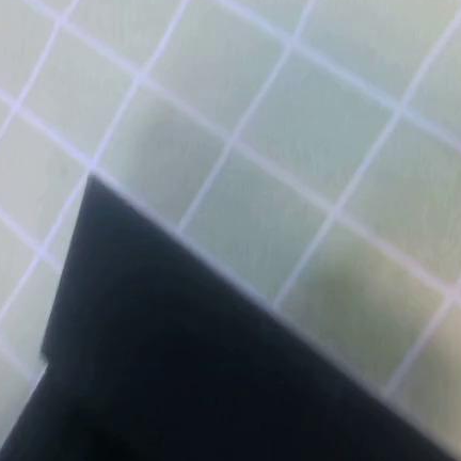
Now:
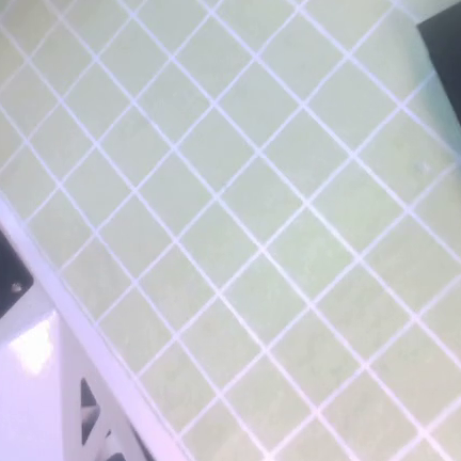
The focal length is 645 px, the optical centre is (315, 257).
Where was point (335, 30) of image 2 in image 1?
out of view
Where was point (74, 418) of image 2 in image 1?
out of view
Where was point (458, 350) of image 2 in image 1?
out of view
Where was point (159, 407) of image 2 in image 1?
out of view
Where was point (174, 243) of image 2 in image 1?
out of view
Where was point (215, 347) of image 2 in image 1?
out of view
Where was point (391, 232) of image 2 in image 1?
out of view
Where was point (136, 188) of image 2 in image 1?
out of view
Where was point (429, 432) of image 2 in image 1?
out of view
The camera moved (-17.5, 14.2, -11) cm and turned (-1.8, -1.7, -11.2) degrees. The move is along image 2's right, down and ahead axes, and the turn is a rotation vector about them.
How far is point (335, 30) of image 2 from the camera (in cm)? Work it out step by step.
Same point in image 1: out of view, so can't triangulate
Depth: about 39.1 cm
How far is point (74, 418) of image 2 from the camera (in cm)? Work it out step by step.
Same point in image 1: out of view, so can't triangulate
Depth: about 43.2 cm
